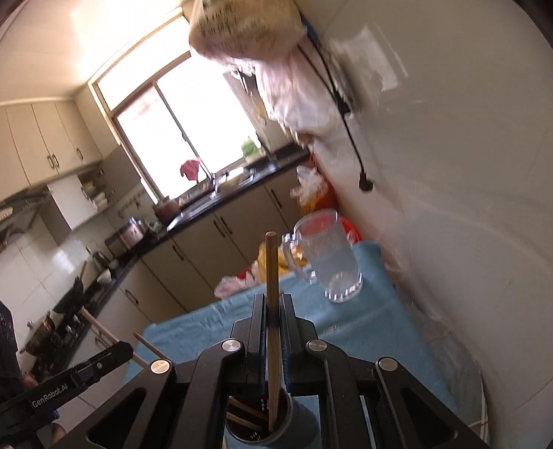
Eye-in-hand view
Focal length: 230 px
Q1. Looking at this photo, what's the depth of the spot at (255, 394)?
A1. Around 6.3cm.

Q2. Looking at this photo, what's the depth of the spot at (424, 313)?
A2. Around 46.0cm.

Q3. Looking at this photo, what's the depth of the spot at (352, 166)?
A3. Around 65.7cm.

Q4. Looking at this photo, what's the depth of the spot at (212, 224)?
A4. Around 146.5cm.

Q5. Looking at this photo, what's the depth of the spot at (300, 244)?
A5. Around 38.2cm.

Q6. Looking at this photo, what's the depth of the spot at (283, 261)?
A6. Around 82.0cm.

